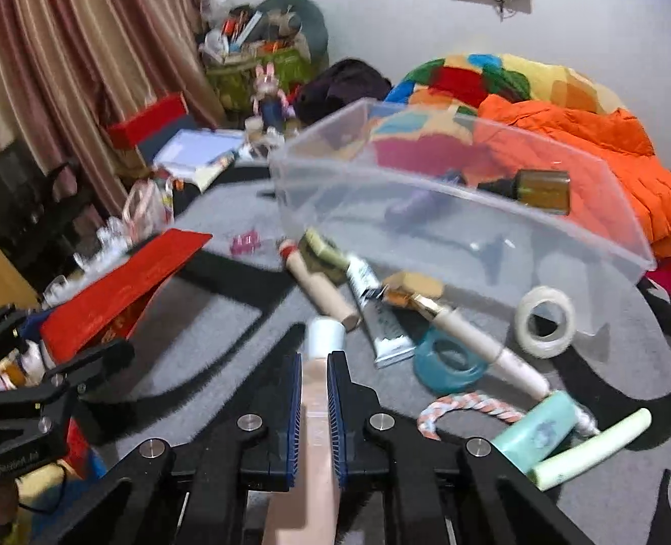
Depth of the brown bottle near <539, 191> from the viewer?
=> Seen from the camera, the brown bottle near <539, 191> lies at a depth of 22.6 cm.
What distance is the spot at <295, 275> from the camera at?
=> The z-distance from the camera to the spot at <295, 275> is 21.0 cm.
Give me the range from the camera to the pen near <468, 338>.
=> In camera coordinates, the pen near <468, 338> has a depth of 14.0 cm.
